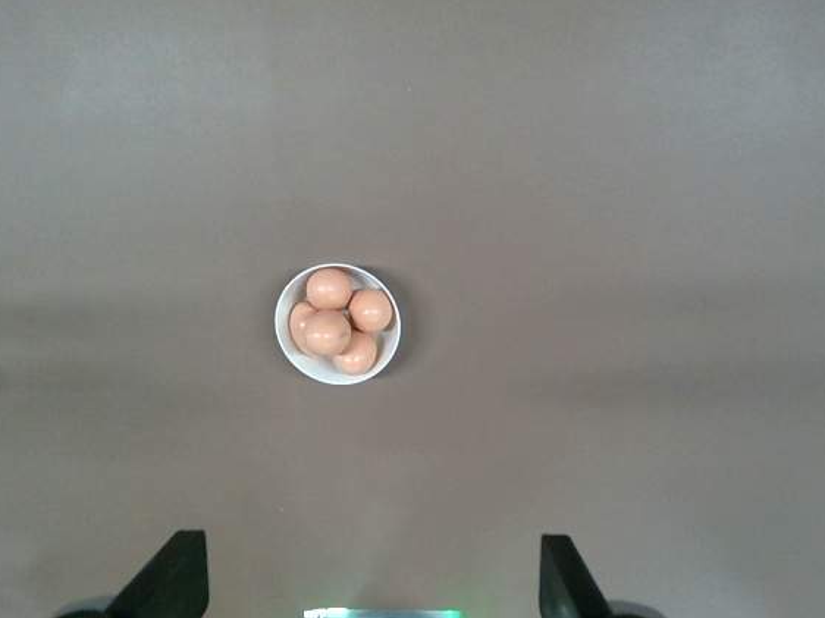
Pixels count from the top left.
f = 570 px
Measured from the fingertips in the gripper frame, the egg seen at x=358, y=355 lies 2 inches left, 0 inches up and 15 inches forward.
The along-axis distance from the fingertips to the white round bowl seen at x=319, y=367 works out to 16 inches.
To bring the tool in line with the white round bowl, nudge it left.
